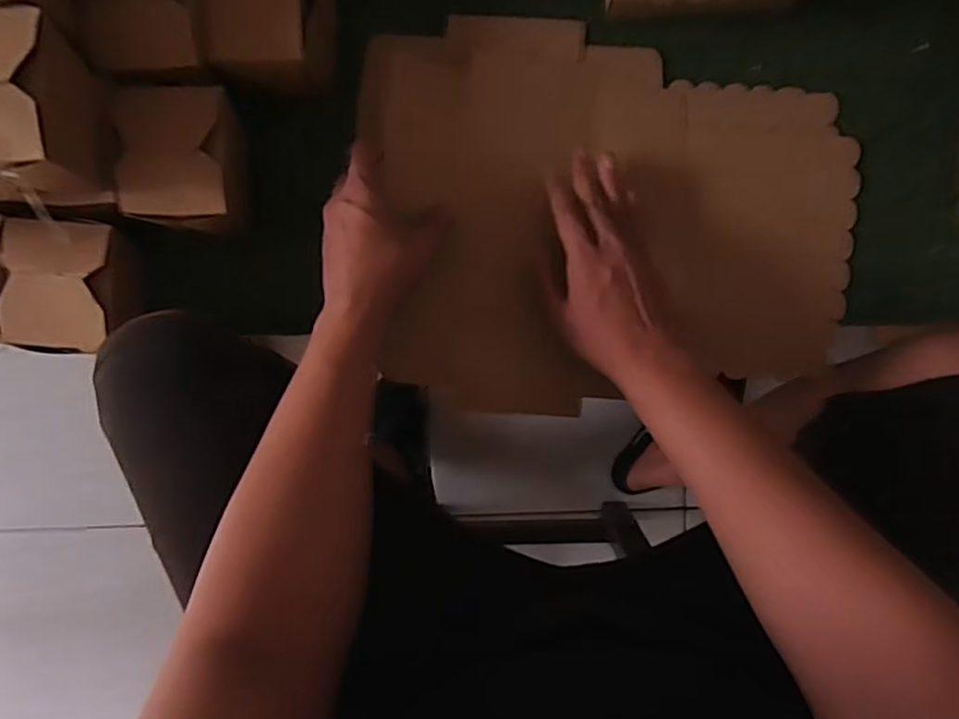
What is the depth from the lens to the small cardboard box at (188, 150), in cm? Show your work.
Edges: (183, 85), (184, 229)
Real size across the line of sight: about 11.9 cm
Size in the image = sqrt((184 - 183)^2 + (229 - 85)^2) = 144 px
Focal length: about 650 px
Distance from the camera = focal length * real size / size in the image = 650 * 11.9 / 144 = 53.7 cm
